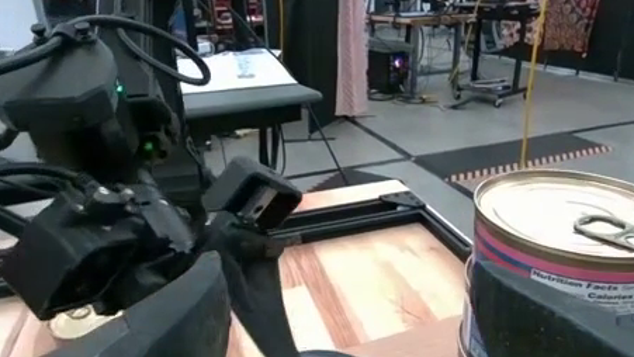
what's the real distance pixel (x=180, y=328) to pixel (x=31, y=201)
Best guess: 0.88 m.
Which sits in front relative to the camera, pixel (x=623, y=151) or pixel (x=304, y=92)?
Pixel (x=304, y=92) is closer to the camera.
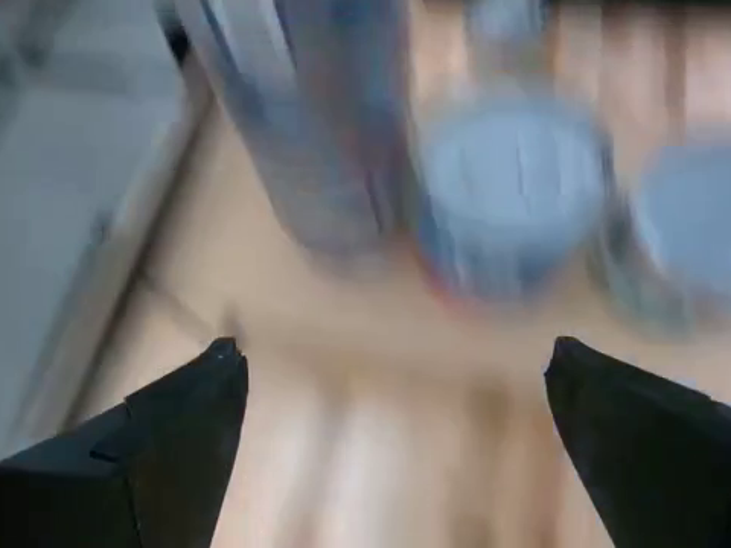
what's the real distance pixel (x=212, y=338) to pixel (x=207, y=293)
Best guess: 0.03 m.
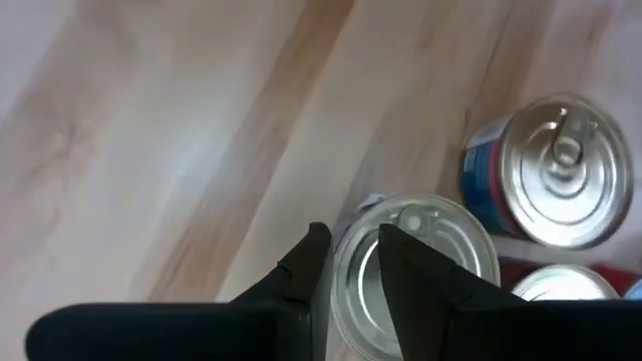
what's the real distance pixel (x=590, y=233) to pixel (x=614, y=22)
Best guess: 0.17 m.
